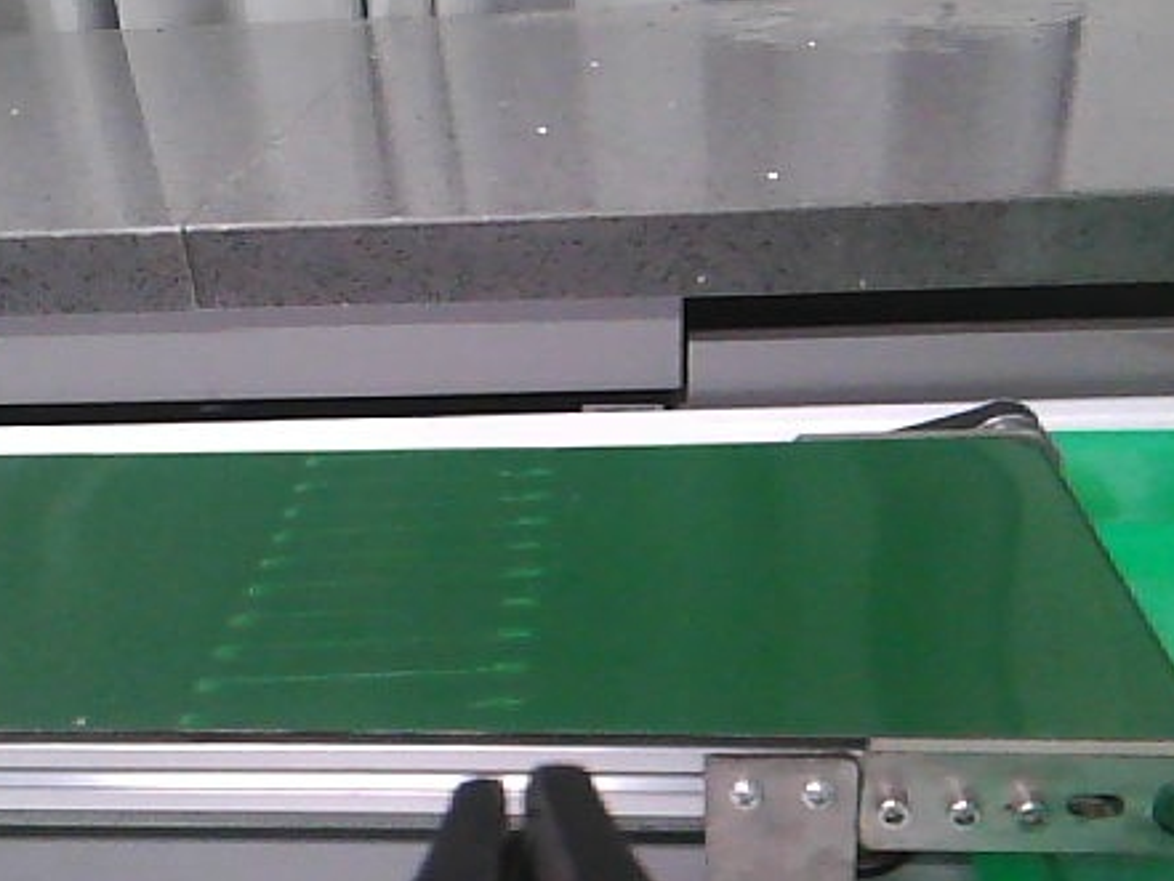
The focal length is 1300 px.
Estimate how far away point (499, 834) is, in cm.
10.0
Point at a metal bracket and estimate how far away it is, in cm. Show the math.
Location: (776, 813)
Edge pixels: (709, 869), (855, 869)
Size in pixels = 855 - 709 = 146 px
Real size ≈ 3.3 cm
Depth = focal length × real size / size in pixels = 1300 × 3.3 / 146 = 29.4 cm
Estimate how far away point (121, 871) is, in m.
0.37
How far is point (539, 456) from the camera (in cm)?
41.9
